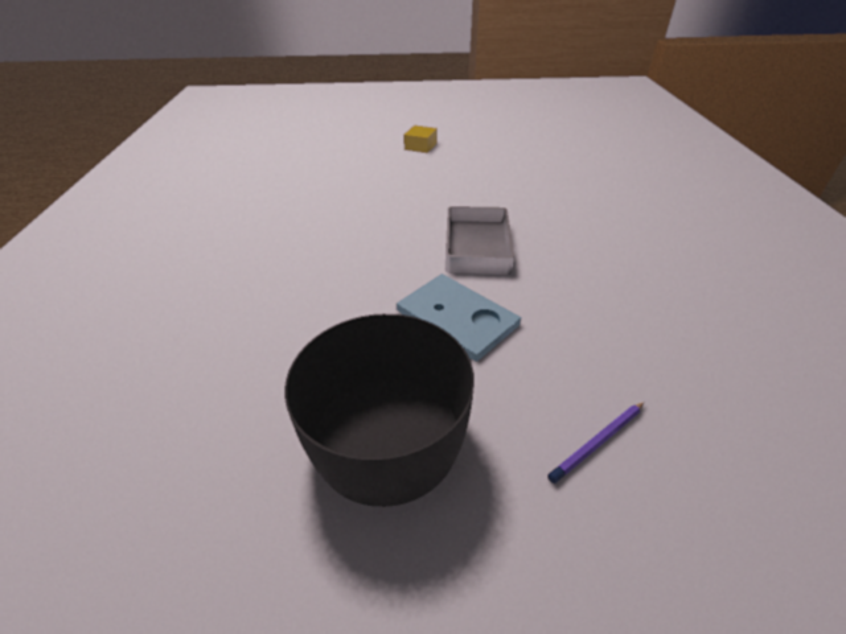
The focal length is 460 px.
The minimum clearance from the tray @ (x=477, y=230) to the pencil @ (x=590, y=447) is 7.0 inches.
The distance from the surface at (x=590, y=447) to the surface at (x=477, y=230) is 11.3 inches.
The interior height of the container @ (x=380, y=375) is 2.4 inches.
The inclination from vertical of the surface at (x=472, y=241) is 90°.
